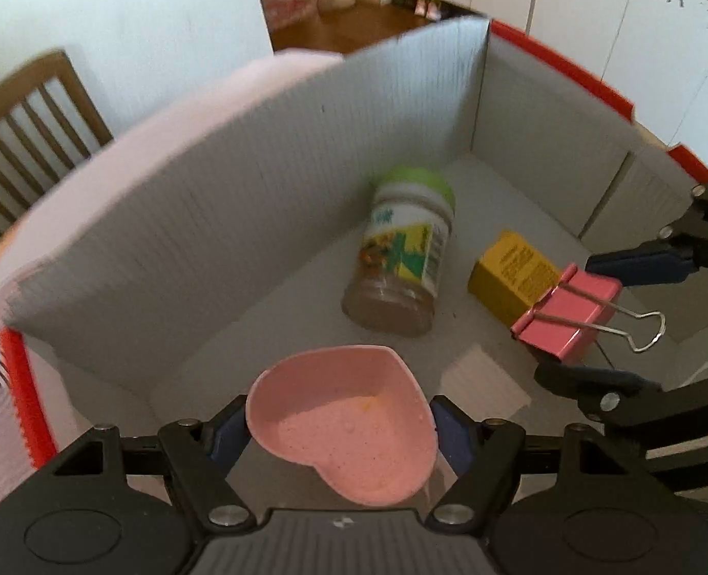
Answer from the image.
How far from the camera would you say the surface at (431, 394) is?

18.7 centimeters from the camera.

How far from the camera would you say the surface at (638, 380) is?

9.5 centimeters from the camera.

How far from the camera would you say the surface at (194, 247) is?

15.8 centimeters from the camera.

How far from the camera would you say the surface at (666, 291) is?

17.4 centimeters from the camera.

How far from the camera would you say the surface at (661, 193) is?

14.6 centimeters from the camera.

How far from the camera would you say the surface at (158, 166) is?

12.2 centimeters from the camera.

